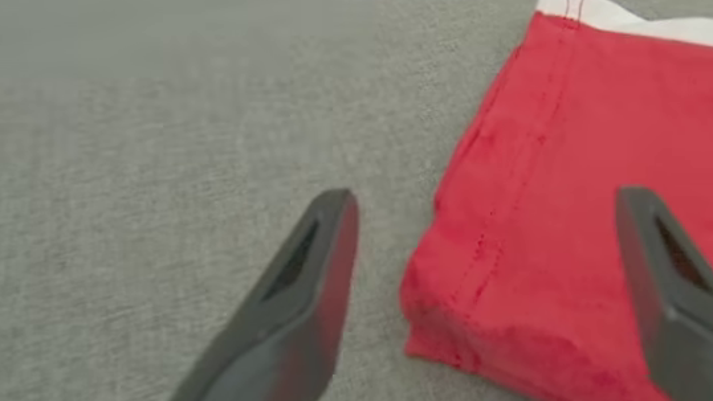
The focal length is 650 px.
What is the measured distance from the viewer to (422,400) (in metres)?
0.151

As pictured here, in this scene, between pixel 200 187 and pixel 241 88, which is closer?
pixel 200 187

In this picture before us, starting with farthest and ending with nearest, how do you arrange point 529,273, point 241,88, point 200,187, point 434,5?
point 434,5 → point 241,88 → point 200,187 → point 529,273

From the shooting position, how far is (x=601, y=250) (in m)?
0.156

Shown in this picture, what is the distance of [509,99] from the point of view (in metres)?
0.197

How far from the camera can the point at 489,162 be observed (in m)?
0.181

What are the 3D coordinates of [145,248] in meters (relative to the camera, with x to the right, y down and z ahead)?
(-0.055, 0.012, 0.191)

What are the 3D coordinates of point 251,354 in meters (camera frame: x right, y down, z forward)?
(-0.011, 0.017, 0.078)

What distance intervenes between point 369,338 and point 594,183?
73 mm

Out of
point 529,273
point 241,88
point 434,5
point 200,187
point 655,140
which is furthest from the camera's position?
point 434,5

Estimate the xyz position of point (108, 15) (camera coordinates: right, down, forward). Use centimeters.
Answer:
(-20.5, -15.9, 59.8)

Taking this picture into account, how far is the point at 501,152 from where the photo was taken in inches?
7.21

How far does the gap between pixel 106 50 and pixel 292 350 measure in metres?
0.218

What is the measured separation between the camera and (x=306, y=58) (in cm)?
24.8

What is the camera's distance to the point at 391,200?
19.1 centimetres

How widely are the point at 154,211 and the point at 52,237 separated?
2.6 centimetres

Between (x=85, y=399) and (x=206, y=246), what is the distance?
0.149 ft

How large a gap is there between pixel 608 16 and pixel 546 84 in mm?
43

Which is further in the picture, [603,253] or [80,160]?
[80,160]

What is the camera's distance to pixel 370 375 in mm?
157

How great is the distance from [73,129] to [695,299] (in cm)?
20.7

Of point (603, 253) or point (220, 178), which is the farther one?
point (220, 178)

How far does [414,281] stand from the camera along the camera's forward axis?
0.151 m
